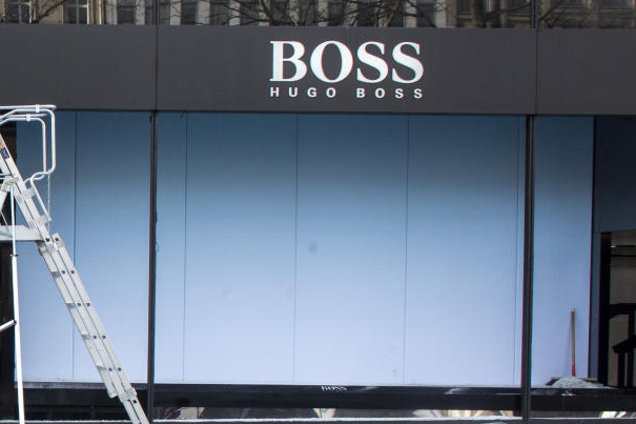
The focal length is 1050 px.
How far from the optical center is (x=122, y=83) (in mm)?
8295

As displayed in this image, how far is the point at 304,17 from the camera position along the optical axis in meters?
8.63

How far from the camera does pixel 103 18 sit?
8485 mm

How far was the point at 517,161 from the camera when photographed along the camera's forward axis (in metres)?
9.85

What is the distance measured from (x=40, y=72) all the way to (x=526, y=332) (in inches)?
175

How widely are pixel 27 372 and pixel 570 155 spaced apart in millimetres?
5410

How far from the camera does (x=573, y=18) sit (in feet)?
28.5

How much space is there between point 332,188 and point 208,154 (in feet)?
3.90

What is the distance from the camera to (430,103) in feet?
27.7

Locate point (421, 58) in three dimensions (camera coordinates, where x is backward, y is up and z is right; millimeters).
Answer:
(-8471, 1237, 831)

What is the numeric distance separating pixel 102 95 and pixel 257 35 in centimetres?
131

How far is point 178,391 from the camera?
9450 mm

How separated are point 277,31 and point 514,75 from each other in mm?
1953

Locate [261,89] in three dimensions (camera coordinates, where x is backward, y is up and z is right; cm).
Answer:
(-837, 97, -45)

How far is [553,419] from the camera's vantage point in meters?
8.70

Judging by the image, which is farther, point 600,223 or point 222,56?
point 600,223

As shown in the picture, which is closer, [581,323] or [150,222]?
[150,222]

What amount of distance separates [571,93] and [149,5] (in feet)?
11.4

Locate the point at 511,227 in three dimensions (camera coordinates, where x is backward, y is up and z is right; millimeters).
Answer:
(-9854, -149, 1820)

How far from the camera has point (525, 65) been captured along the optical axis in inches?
335

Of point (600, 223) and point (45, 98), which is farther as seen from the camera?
point (600, 223)
